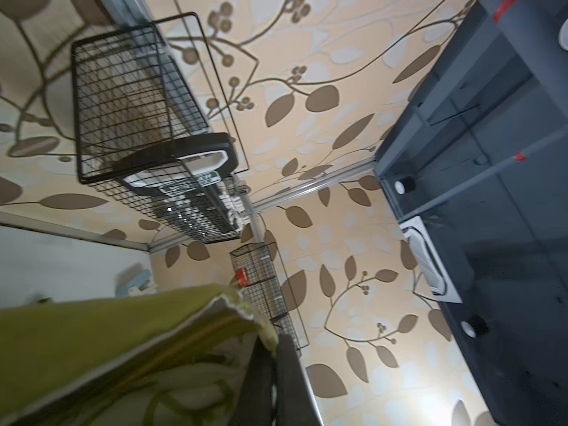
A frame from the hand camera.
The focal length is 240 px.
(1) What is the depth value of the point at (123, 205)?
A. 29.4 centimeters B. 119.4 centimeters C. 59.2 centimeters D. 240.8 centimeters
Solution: C
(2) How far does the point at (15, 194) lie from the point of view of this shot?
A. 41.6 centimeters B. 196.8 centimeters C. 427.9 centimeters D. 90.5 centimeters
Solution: A
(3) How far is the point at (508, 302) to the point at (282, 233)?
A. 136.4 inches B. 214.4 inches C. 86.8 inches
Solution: A
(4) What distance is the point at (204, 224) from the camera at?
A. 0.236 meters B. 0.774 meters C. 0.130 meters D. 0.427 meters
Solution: D
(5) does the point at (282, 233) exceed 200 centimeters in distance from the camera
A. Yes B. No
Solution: B
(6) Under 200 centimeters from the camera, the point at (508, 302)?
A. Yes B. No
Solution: B
